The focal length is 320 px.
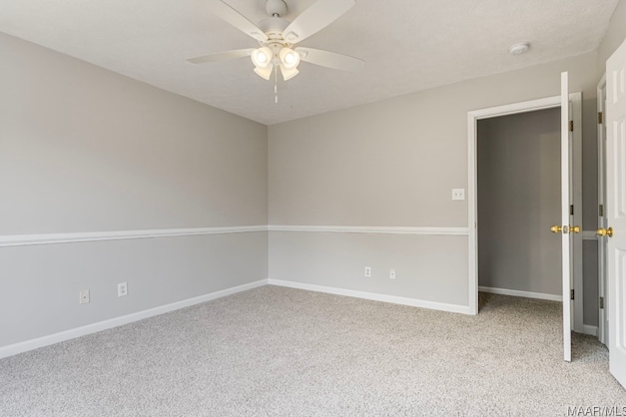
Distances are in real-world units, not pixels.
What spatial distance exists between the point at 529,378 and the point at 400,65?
2.50m

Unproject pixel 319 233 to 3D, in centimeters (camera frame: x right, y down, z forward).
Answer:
(9, 33, 418)

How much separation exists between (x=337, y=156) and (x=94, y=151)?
254cm

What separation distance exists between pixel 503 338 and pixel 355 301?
150cm

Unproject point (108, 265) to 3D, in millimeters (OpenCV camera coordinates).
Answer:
(-1823, 511, 2864)

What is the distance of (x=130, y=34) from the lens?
7.59 feet

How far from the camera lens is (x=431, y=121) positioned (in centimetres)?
338

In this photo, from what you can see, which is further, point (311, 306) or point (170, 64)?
point (311, 306)

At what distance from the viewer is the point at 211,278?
3.76 m

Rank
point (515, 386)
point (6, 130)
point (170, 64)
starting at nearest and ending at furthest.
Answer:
point (515, 386) < point (6, 130) < point (170, 64)

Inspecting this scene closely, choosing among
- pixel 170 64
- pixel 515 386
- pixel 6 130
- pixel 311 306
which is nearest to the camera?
pixel 515 386

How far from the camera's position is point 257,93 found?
135 inches

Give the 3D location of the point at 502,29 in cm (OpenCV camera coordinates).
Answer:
(134, -127, 229)

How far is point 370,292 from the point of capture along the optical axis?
3743 mm

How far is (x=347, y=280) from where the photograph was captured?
392cm

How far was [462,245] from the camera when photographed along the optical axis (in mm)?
3203

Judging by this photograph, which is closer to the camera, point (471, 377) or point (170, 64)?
point (471, 377)

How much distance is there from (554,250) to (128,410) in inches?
170

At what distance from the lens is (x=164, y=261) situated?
3308 mm

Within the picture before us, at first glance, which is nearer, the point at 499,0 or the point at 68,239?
the point at 499,0

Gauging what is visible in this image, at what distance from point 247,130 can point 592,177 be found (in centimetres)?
366

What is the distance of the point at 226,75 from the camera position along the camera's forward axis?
9.77 feet

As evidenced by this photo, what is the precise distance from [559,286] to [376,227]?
7.09ft
